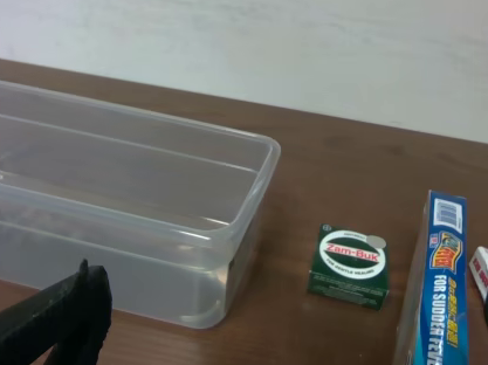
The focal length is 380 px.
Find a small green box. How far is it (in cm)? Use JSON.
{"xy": [349, 275], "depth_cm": 29.6}
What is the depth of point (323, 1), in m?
0.536
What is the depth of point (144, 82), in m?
0.631
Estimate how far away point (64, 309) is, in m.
0.077
